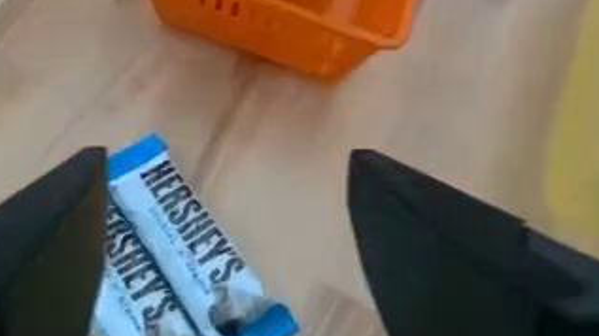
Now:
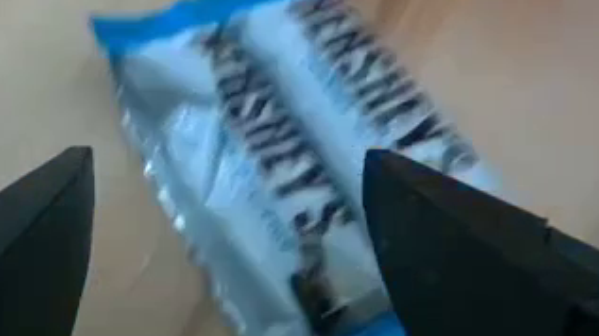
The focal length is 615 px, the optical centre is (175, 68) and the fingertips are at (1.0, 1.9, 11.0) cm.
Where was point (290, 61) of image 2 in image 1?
[141, 212]
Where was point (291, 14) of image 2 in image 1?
[143, 180]
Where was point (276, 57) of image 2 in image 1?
[134, 210]
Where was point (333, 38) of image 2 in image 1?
[166, 195]
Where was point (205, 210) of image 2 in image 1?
[95, 311]
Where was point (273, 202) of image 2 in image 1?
[131, 303]
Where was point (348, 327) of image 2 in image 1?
out of view
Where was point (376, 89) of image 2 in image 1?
[191, 225]
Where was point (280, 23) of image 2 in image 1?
[135, 186]
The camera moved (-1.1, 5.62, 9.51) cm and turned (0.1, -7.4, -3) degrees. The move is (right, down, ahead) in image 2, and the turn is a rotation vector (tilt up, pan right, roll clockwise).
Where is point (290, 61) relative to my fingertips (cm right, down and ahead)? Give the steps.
Same point in image 1: (141, 212)
Lens distortion: small
Without the rotation = (141, 212) rotated by (-0.1, 7.4, 3) degrees = (213, 213)
Shift in y = 213 - 61 = 152 px
Pixels from centre = 213 - 68 = 145 px
Depth = (focal length * move down - pixels from centre * move ahead) / shift = (615 * 5.62 - 145 * 9.51) / 152 = (3456.3 - 1378.95) / 152 = 2077.35 / 152 = 13.7 cm
Right of the camera = (x - centre x) * depth / focal length = (290 - 175) * 13.7 / 615 = 2.6 cm
Down from the camera = (y - centre y) * depth / focal length = (61 - 68) * 13.7 / 615 = -0.2 cm
Offset = (right, down, depth) - fingertips = (2.6, -0.2, 13.7) - (1.0, 1.9, 11.0) = (1.6, -2.1, 2.7) cm
Between the fingers? no
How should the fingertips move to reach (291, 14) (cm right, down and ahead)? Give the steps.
Same point in image 1: (143, 180)
Lens distortion: small
Without the rotation = (143, 180) rotated by (-0.1, 7.4, 3) degrees = (217, 181)
Shift in y = 181 - 14 = 167 px
Pixels from centre = 181 - 68 = 113 px
Depth = (focal length * move down - pixels from centre * move ahead) / shift = (615 * 5.62 - 113 * 9.51) / 167 = (3456.3 - 1074.63) / 167 = 2381.67 / 167 = 14.3 cm
Right of the camera = (x - centre x) * depth / focal length = (291 - 175) * 14.3 / 615 = 2.7 cm
Down from the camera = (y - centre y) * depth / focal length = (14 - 68) * 14.3 / 615 = -1.3 cm
Offset = (right, down, depth) - fingertips = (2.7, -1.3, 14.3) - (1.0, 1.9, 11.0) = (1.7, -3.2, 3.3) cm
Between the fingers? no
